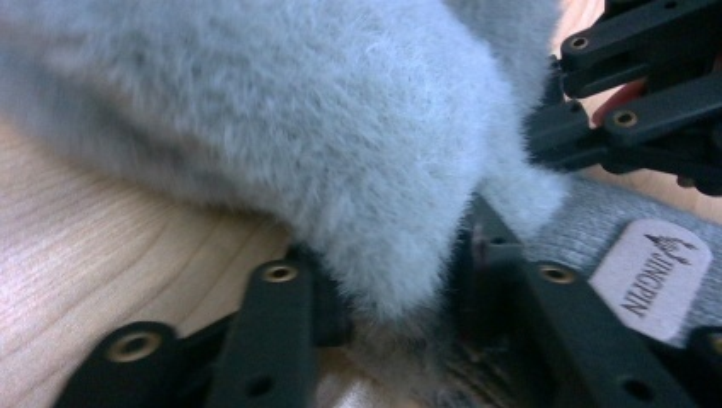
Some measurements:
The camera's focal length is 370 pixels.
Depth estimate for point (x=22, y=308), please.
8.1 cm.

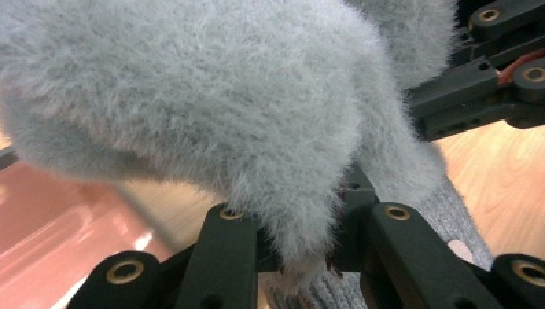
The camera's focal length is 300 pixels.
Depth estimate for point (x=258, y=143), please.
7.4 cm.

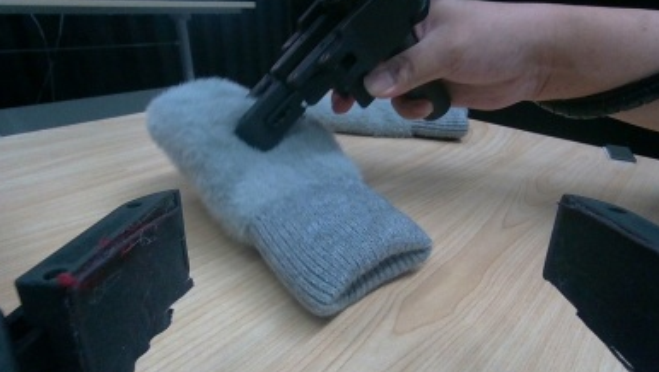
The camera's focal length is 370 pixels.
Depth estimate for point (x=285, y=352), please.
15.6 cm.

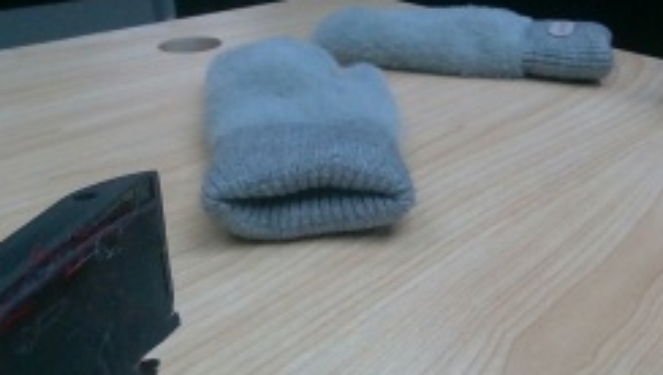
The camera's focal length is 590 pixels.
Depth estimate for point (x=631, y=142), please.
30.5 cm.

